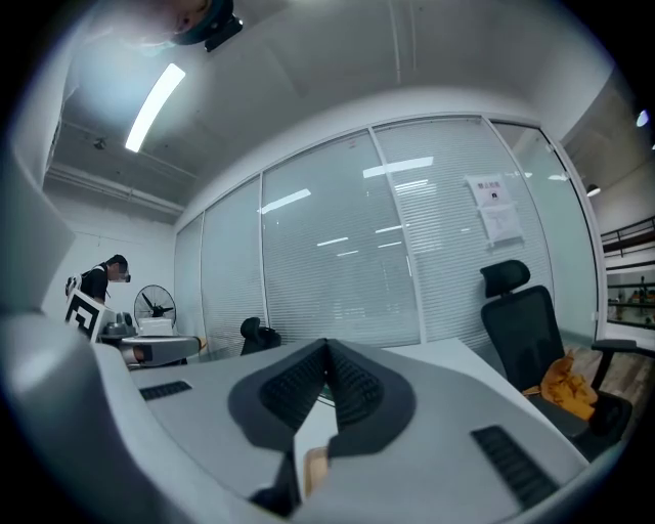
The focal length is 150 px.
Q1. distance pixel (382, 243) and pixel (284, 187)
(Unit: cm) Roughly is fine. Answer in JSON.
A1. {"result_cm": 96}

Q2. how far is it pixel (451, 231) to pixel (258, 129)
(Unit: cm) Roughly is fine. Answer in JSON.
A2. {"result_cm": 243}

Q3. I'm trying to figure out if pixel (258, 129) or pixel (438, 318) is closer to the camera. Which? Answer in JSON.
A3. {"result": "pixel (438, 318)"}

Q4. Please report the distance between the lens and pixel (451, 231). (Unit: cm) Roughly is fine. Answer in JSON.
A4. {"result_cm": 79}

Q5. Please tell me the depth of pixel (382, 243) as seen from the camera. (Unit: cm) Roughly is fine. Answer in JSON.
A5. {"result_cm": 93}

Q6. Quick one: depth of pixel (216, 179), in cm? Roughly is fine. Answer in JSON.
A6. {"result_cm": 170}

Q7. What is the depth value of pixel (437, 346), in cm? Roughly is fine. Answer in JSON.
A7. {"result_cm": 68}

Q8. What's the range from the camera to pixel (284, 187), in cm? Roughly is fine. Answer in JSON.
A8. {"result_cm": 125}

